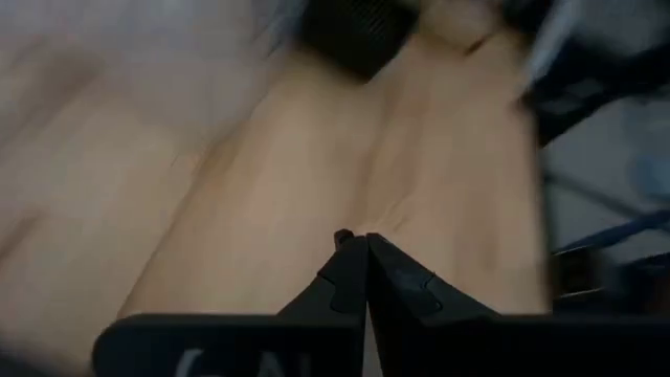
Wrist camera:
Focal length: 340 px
<question>how much deeper in the frame is the point at column 126, row 30 than the point at column 158, row 152</question>
<answer>0.040 metres</answer>
<question>Can you tell how far the point at column 308, row 219 is from the camera?</question>
<answer>0.280 metres</answer>
<question>I'm trying to figure out if the point at column 186, row 113 or the point at column 419, row 152 is closer to the camera. Which?</question>
<answer>the point at column 186, row 113</answer>
